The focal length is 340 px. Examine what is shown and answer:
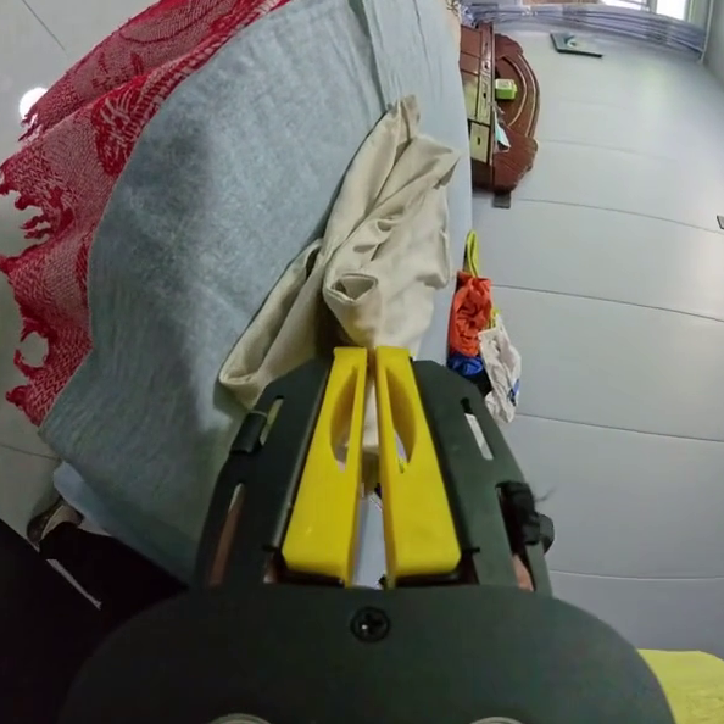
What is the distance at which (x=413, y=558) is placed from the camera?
6.1cm

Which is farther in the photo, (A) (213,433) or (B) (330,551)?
(A) (213,433)

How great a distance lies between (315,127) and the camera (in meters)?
0.21

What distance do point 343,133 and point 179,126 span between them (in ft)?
0.53

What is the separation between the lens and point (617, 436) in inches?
43.27

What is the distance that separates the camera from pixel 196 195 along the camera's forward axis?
0.13 meters

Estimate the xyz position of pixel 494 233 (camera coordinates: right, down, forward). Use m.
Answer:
(0.643, -0.626, 1.529)

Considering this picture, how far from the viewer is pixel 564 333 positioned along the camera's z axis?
1.28 metres

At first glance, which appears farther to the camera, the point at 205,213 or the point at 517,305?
the point at 517,305

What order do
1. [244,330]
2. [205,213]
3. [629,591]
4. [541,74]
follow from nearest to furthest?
[205,213]
[244,330]
[629,591]
[541,74]

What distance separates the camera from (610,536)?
99.8cm

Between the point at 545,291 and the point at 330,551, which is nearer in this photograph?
the point at 330,551

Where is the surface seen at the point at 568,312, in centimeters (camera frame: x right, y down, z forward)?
(88.2, -20.9, 130.0)

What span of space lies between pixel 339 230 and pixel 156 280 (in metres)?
0.13

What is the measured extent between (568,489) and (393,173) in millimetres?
1292

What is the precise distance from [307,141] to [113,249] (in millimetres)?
142

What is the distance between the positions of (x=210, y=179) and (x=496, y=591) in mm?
180

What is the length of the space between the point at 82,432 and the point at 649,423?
1.60m

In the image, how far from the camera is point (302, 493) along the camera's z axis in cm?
7.3

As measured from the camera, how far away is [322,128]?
21.4 cm

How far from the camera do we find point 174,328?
14.3cm

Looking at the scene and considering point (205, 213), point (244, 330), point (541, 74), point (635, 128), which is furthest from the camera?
point (541, 74)

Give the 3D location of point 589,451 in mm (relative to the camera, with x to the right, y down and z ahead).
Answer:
(874, 348, 1124)
